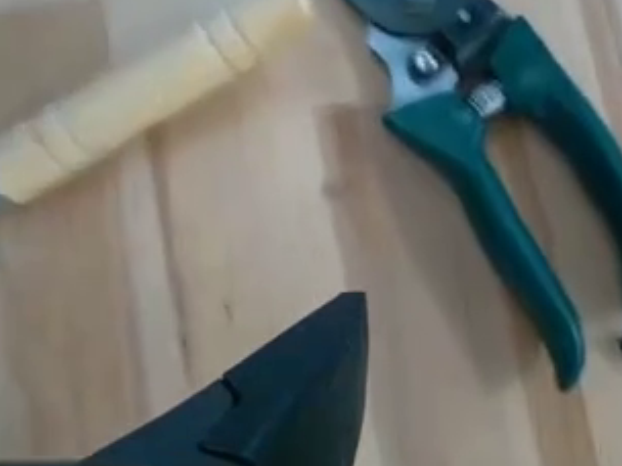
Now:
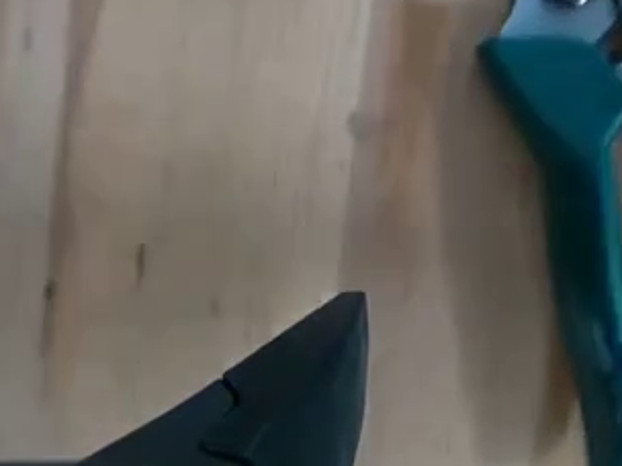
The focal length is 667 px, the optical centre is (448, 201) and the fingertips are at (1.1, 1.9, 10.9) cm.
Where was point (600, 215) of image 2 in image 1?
[489, 192]
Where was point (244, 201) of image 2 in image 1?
[276, 258]
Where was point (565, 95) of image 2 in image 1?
[443, 130]
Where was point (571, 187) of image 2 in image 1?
[467, 183]
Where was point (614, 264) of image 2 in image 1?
[511, 220]
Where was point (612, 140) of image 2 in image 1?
[480, 145]
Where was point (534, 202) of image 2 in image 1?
[455, 201]
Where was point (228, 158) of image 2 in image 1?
[259, 237]
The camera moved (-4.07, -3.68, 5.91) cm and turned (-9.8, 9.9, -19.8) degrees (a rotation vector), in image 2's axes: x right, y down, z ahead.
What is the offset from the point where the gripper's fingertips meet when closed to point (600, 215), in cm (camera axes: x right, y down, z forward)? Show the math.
Same point in image 1: (489, 192)
Lens distortion: small
With the camera's turn undone = (489, 192) rotated by (9.8, -9.9, 19.8) degrees = (396, 73)
Shift in x = 396 - 600 = -204 px
Pixels from centre = 396 - 448 = -52 px
Depth = (focal length * move right - pixels from centre * move ahead) / shift = (667 * (-4.07) - (-52) * 5.91) / (-204) = (-2714.69 - (-307.32)) / (-204) = -2407.37 / (-204) = 11.8 cm
Right of the camera = (x - centre x) * depth / focal length = (600 - 448) * 11.8 / 667 = 2.7 cm
Down from the camera = (y - centre y) * depth / focal length = (215 - 201) * 11.8 / 667 = 0.2 cm
Offset = (right, down, depth) - fingertips = (2.7, 0.2, 11.8) - (1.1, 1.9, 10.9) = (1.6, -1.7, 0.9) cm
Between the fingers? maybe
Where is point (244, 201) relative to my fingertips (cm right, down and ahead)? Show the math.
Same point in image 1: (276, 258)
Lens distortion: small
With the camera's turn undone = (276, 258) rotated by (9.8, -9.9, 19.8) degrees = (156, 59)
Shift in y = 59 - 201 = -142 px
Pixels from centre = 59 - 201 = -142 px
Depth = (focal length * move down - pixels from centre * move ahead) / shift = (667 * (-3.68) - (-142) * 5.91) / (-142) = (-2454.56 - (-839.22)) / (-142) = -1615.34 / (-142) = 11.4 cm
Right of the camera = (x - centre x) * depth / focal length = (244 - 448) * 11.4 / 667 = -3.5 cm
Down from the camera = (y - centre y) * depth / focal length = (201 - 201) * 11.4 / 667 = 0.0 cm
Offset = (right, down, depth) - fingertips = (-3.5, 0.0, 11.4) - (1.1, 1.9, 10.9) = (-4.6, -1.9, 0.5) cm
Between the fingers? maybe
